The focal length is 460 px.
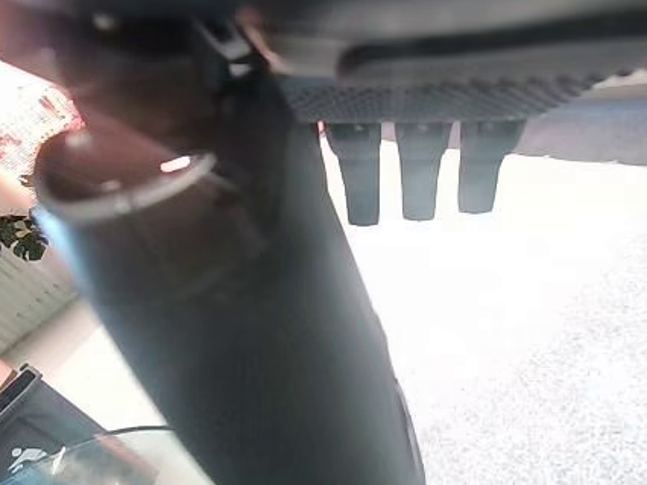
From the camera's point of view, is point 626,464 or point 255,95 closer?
point 255,95

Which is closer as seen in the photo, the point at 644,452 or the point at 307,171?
the point at 307,171

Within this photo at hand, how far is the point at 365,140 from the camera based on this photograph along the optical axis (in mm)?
106

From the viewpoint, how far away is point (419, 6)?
0.153ft

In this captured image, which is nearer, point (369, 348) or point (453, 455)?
point (369, 348)

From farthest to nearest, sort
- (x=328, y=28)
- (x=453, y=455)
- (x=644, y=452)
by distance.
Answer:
(x=453, y=455) > (x=644, y=452) > (x=328, y=28)

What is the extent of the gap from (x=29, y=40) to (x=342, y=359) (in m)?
0.052

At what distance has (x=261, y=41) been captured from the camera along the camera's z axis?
0.173 ft

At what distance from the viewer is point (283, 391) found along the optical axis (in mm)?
62

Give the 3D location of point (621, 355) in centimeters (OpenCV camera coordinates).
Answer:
(34.4, 13.1, 49.0)

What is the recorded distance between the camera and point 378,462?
70mm

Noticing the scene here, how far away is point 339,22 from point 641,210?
77.6cm

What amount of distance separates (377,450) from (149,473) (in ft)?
0.674

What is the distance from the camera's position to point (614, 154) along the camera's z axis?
817mm

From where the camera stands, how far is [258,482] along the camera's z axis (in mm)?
68

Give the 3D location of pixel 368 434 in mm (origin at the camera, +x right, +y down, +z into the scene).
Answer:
(7, 29, 67)

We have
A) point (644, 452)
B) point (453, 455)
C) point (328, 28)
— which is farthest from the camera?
point (453, 455)

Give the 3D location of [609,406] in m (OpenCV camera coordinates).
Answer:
(0.304, 0.176, 0.452)

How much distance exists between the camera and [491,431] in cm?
53.6

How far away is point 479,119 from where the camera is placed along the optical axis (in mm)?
69

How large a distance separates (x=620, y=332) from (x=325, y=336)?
587mm

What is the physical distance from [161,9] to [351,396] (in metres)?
0.052

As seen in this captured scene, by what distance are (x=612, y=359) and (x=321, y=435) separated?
21.82 inches
